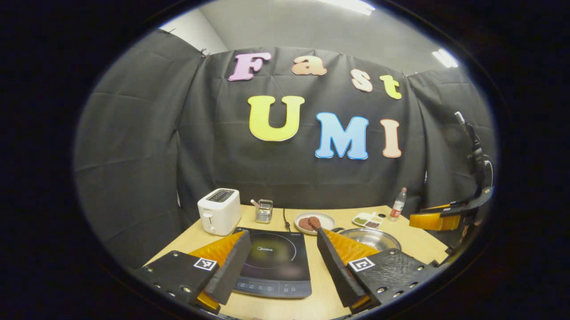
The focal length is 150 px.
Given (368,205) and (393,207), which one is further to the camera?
(368,205)

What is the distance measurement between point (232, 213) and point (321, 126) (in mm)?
774

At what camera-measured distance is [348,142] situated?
879 mm

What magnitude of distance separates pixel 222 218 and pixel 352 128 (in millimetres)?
966

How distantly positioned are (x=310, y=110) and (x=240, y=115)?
0.464 metres

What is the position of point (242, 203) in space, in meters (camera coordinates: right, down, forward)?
(-0.288, 0.317, 0.924)

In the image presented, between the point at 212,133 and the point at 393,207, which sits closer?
the point at 393,207

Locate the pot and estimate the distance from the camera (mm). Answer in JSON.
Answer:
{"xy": [372, 238], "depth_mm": 488}

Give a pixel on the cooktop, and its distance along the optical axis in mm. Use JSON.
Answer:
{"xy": [274, 260], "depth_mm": 363}

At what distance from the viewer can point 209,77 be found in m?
0.816

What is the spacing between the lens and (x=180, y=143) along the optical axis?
2.810ft

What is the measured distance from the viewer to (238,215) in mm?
677

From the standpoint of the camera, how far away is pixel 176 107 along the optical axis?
73.4cm

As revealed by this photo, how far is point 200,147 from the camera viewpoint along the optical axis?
0.869 metres

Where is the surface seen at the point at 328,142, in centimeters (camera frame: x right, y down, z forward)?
(28.6, -15.3, 88.3)

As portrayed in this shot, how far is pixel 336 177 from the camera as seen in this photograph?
2.994ft

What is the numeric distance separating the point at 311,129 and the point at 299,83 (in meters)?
0.393

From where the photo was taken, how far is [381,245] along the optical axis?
16.29 inches
